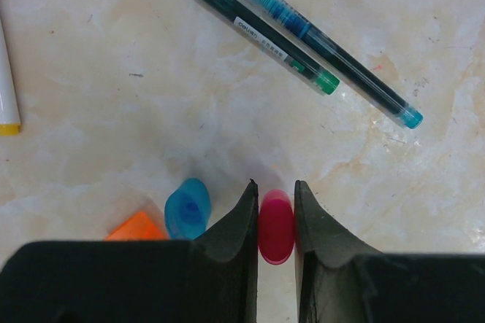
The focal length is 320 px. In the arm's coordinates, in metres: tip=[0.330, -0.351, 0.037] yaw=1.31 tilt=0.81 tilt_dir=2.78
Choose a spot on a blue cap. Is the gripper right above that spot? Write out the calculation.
Blue cap: pixel (187, 205)
Where the gripper would land: (279, 188)
Gap right in the picture ~ -0.042 m
Gap up in the picture ~ -0.006 m
Picture right, in the arm's axes = (cos(yaw), sin(yaw)) = (cos(1.31), sin(1.31)) = (0.258, 0.966)
Picture up, in the arm's axes = (-sin(yaw), cos(yaw)) = (-0.966, 0.258)
Move = gap right * picture right + gap up * picture up = -0.042 * (0.258, 0.966) + (-0.006) * (-0.966, 0.258) = (-0.005, -0.042) m
Target = tip + move = (0.330, -0.351) + (-0.005, -0.042) = (0.325, -0.393) m
Length of the move = sqrt((-0.005)**2 + (-0.042)**2) = 0.042 m
Lined up (within 0.02 m)? 0.042 >= 0.02, so no
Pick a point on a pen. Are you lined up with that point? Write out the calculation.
Pen: pixel (307, 29)
Where the gripper would land: (279, 188)
Gap right in the picture ~ 0.014 m
Gap up in the picture ~ 0.077 m
Picture right, in the arm's axes = (cos(yaw), sin(yaw)) = (cos(1.31), sin(1.31)) = (0.258, 0.966)
Picture up, in the arm's axes = (-sin(yaw), cos(yaw)) = (-0.966, 0.258)
Move = gap right * picture right + gap up * picture up = 0.014 * (0.258, 0.966) + 0.077 * (-0.966, 0.258) = (-0.071, 0.033) m
Target = tip + move = (0.330, -0.351) + (-0.071, 0.033) = (0.259, -0.318) m
Length of the move = sqrt((-0.071)**2 + 0.033**2) = 0.078 m
Lined up (within 0.02 m)? 0.078 >= 0.02, so no
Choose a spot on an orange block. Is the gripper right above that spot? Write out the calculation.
Orange block: pixel (138, 230)
Where the gripper would land: (279, 188)
Gap right in the picture ~ -0.067 m
Gap up in the picture ~ -0.020 m
Picture right, in the arm's axes = (cos(yaw), sin(yaw)) = (cos(1.31), sin(1.31)) = (0.258, 0.966)
Picture up, in the arm's axes = (-sin(yaw), cos(yaw)) = (-0.966, 0.258)
Move = gap right * picture right + gap up * picture up = -0.067 * (0.258, 0.966) + (-0.020) * (-0.966, 0.258) = (0.002, -0.070) m
Target = tip + move = (0.330, -0.351) + (0.002, -0.070) = (0.332, -0.421) m
Length of the move = sqrt(0.002**2 + (-0.070)**2) = 0.070 m
Lined up (within 0.02 m)? 0.070 >= 0.02, so no
